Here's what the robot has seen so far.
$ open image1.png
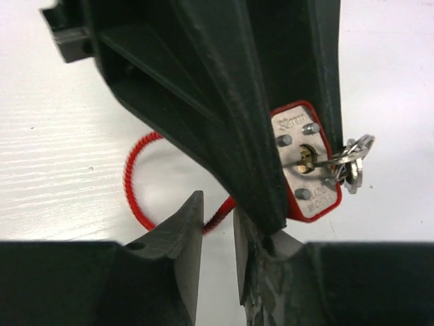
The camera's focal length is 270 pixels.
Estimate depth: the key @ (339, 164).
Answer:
Estimated at 72 mm.
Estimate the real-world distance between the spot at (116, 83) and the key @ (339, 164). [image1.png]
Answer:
Just about 79 mm.
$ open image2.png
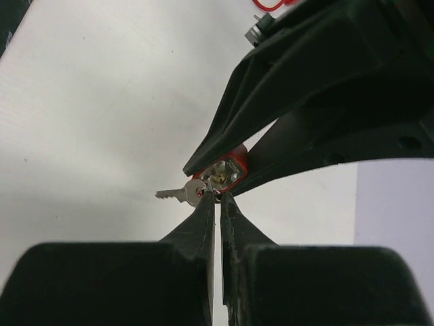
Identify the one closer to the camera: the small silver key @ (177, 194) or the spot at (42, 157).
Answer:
The small silver key @ (177, 194) is in front.
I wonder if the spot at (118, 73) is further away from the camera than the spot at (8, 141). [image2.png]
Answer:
yes
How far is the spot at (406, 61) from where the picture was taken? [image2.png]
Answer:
About 88 mm from the camera.
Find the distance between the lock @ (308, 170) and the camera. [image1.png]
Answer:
Roughly 76 mm.
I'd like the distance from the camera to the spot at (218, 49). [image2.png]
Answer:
329 mm.
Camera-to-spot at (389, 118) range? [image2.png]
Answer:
It's about 100 mm away.
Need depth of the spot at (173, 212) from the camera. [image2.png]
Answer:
Maybe 263 mm.
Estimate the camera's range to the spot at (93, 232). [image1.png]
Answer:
That's 163 mm.
